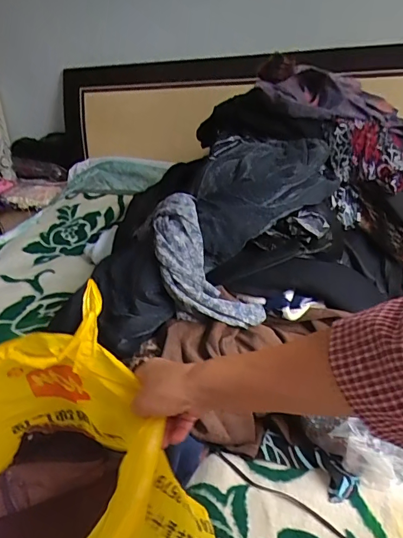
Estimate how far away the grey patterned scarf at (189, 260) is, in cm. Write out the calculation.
Edge pixels: (163, 200), (244, 328)
Physical size ~ 27.8 cm
Size in the image = sqrt((244 - 163)**2 + (328 - 200)**2) = 151 px
Focal length ~ 430 px
Distance from the camera = focal length * physical size / size in the image = 430 * 27.8 / 151 = 79.2 cm
